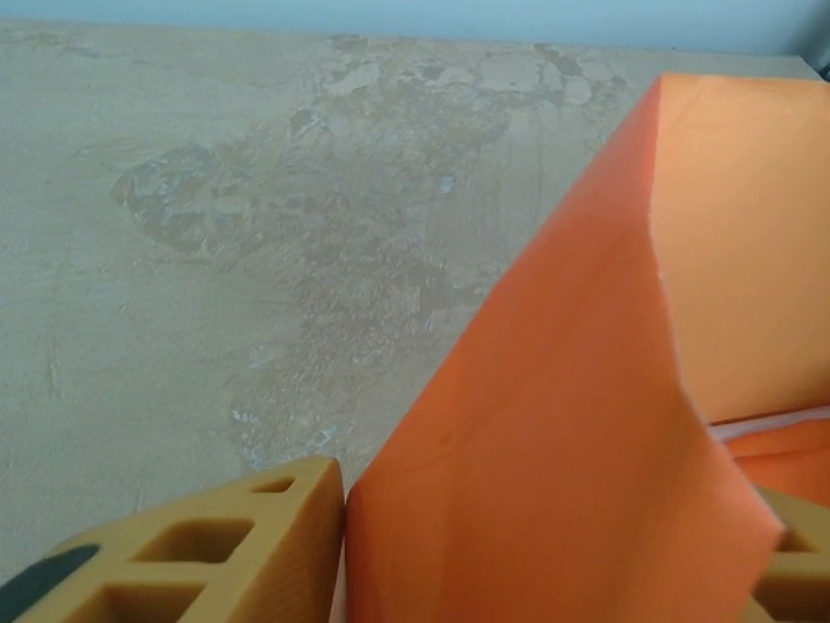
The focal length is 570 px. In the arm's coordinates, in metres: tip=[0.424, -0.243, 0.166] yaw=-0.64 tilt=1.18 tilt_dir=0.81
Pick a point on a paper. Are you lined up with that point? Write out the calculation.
Paper: pixel (585, 360)
Where the gripper would land, going straight down: (466, 476)
Offset right in the picture: about 0.003 m
Offset up in the picture: about -0.002 m
Picture right, in the arm's axes = (cos(yaw), sin(yaw)) = (cos(-0.64), sin(-0.64)) = (0.802, -0.597)
Picture up, in the arm's axes = (-sin(yaw), cos(yaw)) = (0.597, 0.802)
Move = offset right * picture right + offset up * picture up = 0.003 * (0.802, -0.597) + (-0.002) * (0.597, 0.802) = (0.001, -0.003) m
Target = tip + move = (0.424, -0.243) + (0.001, -0.003) = (0.425, -0.246) m
Distance to move = sqrt(0.001^2 + (-0.003)^2) = 0.003 m
Lined up (within 0.02 m)? 0.003 < 0.02, so yes
